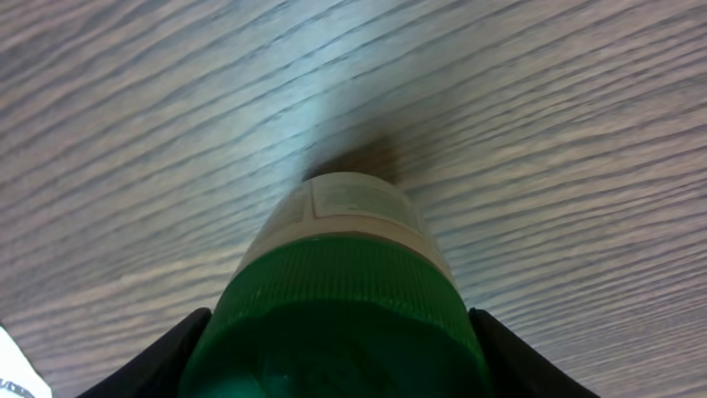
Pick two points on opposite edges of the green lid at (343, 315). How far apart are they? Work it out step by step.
Real size ~ 5.4 cm
Opposite edges: (213, 315), (466, 315)
Size in pixels = 466 - 213 = 253 px
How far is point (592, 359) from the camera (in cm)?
20.0
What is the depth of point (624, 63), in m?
0.160
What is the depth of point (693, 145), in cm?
16.9
